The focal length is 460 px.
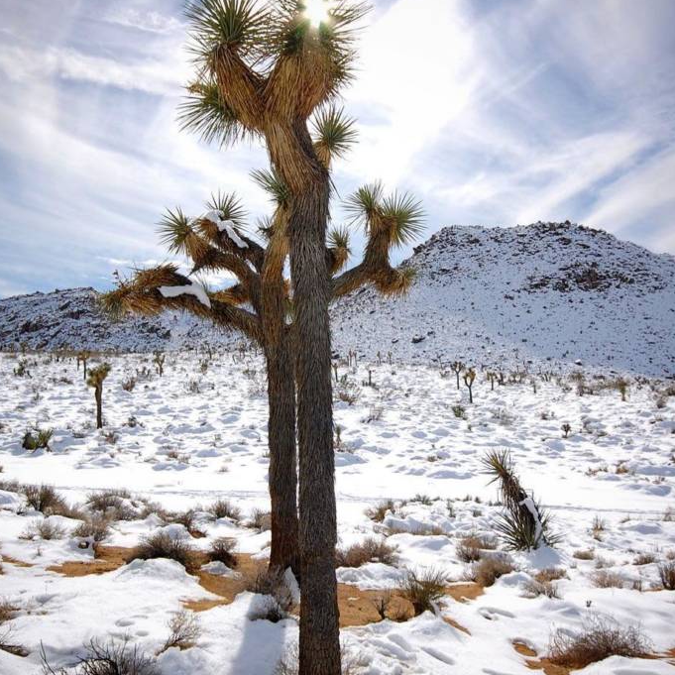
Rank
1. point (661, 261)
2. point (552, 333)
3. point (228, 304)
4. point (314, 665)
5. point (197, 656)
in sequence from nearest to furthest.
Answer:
point (314, 665) → point (197, 656) → point (228, 304) → point (552, 333) → point (661, 261)

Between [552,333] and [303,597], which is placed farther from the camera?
[552,333]

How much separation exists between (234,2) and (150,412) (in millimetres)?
15351

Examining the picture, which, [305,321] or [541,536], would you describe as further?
[541,536]

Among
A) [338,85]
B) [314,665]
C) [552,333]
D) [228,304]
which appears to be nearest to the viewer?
[314,665]

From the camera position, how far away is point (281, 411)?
5786 mm

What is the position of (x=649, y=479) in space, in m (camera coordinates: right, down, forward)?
(7.18, 3.27, 10.72)

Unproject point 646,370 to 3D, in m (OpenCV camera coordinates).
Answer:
(20.68, 2.20, 31.23)

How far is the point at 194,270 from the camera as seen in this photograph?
652 cm

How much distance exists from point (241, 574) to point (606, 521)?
6.59m

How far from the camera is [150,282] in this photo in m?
6.00

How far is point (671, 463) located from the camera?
1158 cm

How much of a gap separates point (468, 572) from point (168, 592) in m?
4.01

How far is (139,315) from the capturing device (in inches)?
250

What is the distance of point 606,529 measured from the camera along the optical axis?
26.3 feet

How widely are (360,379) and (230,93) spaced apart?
66.0ft

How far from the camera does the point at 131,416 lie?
1579 cm

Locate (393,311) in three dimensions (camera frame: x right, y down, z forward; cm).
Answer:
(549, -250, 4515)

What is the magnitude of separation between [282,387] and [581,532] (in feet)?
19.6

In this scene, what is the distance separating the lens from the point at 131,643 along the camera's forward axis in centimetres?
386

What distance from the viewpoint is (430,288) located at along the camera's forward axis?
49.6 metres

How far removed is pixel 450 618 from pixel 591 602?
1.69m

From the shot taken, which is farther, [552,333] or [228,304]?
[552,333]
